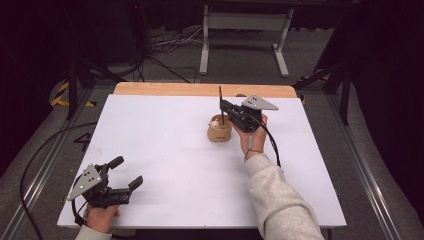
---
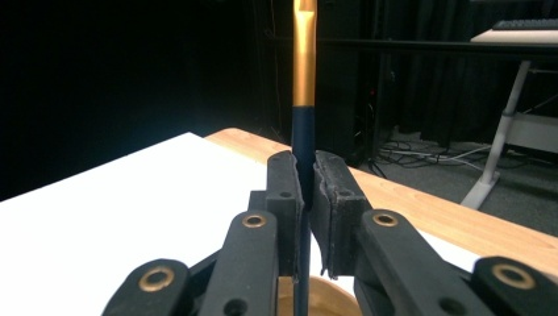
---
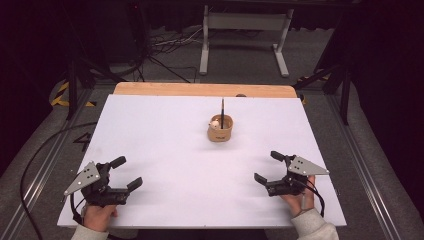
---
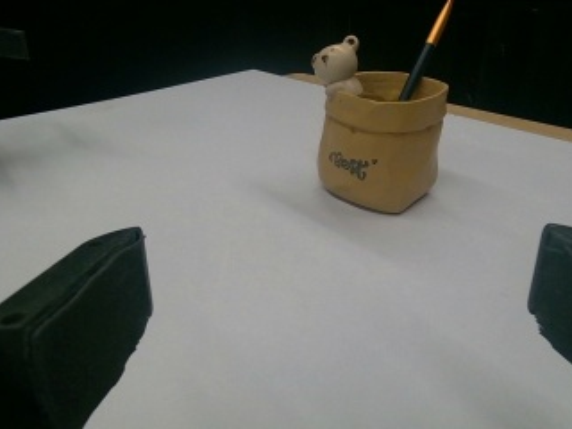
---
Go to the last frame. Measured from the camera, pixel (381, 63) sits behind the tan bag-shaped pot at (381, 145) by 1.36 metres.
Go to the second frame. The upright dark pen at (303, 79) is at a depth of 0.09 metres.
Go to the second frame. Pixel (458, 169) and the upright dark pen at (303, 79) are 1.87 metres apart.
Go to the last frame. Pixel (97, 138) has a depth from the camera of 0.42 metres.
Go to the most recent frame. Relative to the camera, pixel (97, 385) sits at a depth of 0.07 metres.
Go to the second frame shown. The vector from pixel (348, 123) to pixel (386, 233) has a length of 1.58 metres.
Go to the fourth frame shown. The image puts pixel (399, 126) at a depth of 0.22 metres.
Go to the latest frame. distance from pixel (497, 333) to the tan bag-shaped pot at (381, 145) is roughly 0.12 metres
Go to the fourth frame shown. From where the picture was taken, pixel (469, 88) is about 1.57 metres away.
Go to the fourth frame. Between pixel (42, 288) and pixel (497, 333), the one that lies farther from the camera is pixel (497, 333).
